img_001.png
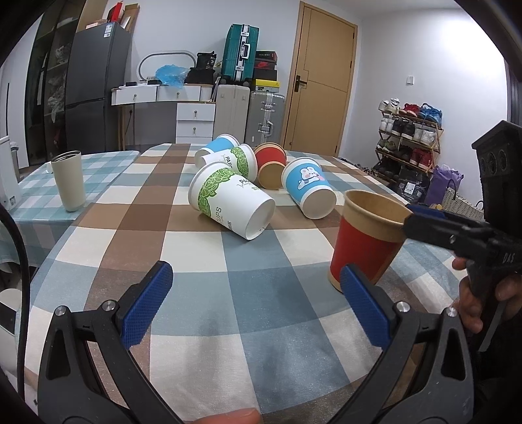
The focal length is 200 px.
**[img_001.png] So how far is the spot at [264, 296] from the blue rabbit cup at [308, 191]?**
around 0.173 m

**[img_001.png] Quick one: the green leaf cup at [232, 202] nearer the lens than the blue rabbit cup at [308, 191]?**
yes

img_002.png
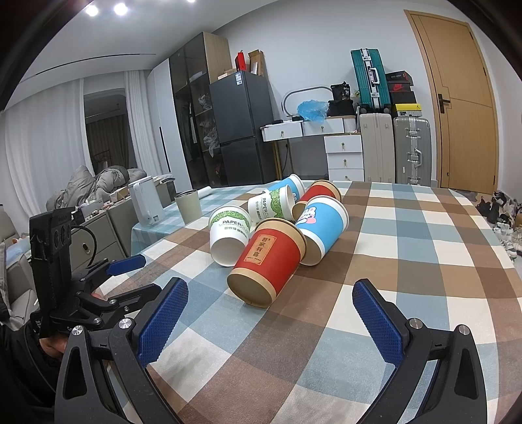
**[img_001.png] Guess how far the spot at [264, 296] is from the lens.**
around 0.177 m

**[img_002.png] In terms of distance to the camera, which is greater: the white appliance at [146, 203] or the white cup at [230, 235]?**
the white appliance

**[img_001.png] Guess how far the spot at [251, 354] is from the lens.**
around 0.125 m

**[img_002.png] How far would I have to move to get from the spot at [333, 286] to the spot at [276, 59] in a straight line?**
around 2.937 m

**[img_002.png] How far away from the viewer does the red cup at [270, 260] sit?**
around 0.196 m

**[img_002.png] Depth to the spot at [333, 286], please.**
around 0.221 m

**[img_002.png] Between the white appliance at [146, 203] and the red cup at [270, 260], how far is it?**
around 0.926 m

